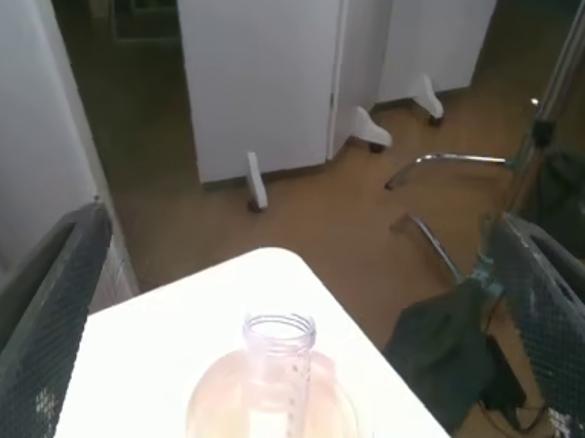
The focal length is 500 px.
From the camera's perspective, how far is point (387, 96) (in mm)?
1838

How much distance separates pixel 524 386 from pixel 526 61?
63.36 inches

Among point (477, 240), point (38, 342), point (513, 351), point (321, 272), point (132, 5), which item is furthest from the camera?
point (132, 5)

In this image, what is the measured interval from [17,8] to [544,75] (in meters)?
2.04

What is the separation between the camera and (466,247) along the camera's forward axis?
1393mm

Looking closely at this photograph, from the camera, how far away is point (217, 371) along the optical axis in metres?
0.20

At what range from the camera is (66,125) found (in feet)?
2.67

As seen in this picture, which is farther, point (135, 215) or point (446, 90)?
point (446, 90)

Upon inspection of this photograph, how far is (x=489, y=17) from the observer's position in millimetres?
1759

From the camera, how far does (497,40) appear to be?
2.35m

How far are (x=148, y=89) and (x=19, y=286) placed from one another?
203.6 centimetres

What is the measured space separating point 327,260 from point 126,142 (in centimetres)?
86.7

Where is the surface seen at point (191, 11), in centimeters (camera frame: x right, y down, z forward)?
(-23.2, -47.3, 114.1)

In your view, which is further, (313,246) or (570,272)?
(313,246)

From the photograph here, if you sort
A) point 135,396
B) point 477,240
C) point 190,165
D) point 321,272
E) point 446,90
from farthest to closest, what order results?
point 446,90
point 190,165
point 477,240
point 321,272
point 135,396

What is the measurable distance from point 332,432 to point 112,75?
2126mm

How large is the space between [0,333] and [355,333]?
0.27 metres

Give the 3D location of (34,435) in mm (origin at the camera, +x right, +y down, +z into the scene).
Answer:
(-43, 36, 78)

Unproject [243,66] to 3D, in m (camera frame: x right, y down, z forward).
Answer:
(-0.127, -0.388, 1.279)

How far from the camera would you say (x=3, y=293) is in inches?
3.29

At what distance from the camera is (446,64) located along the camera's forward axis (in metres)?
1.84

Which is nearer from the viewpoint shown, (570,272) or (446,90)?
(570,272)

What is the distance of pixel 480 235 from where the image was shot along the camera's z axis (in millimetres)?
1426
